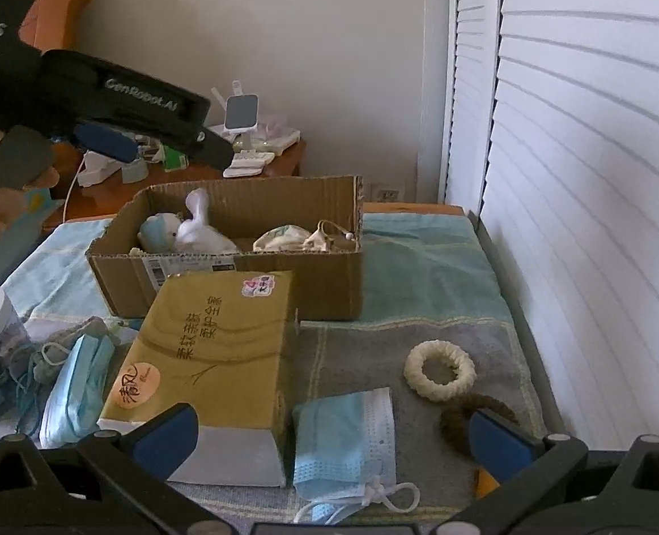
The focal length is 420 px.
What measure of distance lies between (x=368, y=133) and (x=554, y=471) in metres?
0.986

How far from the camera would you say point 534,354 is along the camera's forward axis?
300mm

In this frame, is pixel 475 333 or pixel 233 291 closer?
pixel 233 291

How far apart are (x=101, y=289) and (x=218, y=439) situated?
0.676 ft

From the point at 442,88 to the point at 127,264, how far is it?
813 mm

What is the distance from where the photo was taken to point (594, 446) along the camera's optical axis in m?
0.195

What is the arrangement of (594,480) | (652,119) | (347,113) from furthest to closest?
(347,113), (652,119), (594,480)

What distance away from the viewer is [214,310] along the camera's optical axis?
0.821 feet

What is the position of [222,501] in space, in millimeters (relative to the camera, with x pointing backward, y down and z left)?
(-204, 128, 60)

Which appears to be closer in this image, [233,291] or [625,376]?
[625,376]

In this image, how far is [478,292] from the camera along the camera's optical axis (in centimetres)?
34.6

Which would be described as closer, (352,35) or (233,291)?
(233,291)

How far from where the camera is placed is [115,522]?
0.050 metres

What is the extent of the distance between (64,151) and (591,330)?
3.362 feet

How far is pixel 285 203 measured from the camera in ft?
1.364

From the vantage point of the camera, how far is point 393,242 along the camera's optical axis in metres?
0.424

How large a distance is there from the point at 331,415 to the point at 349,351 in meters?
0.089

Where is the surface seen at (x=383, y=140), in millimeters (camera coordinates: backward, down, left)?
(-987, -310, -130)

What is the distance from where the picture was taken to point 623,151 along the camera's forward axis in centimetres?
18.3

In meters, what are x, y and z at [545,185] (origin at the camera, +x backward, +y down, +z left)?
(-0.298, -0.068, -0.169)

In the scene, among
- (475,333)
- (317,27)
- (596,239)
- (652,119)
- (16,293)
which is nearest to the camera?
(652,119)

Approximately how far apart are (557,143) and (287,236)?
23.6cm

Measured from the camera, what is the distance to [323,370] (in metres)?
0.283
